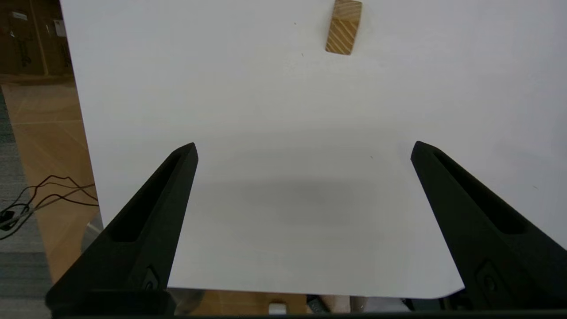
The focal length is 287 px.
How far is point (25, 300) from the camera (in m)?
1.414
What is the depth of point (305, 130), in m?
0.295
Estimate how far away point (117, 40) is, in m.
0.298
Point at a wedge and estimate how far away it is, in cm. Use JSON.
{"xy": [344, 27], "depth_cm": 25.1}
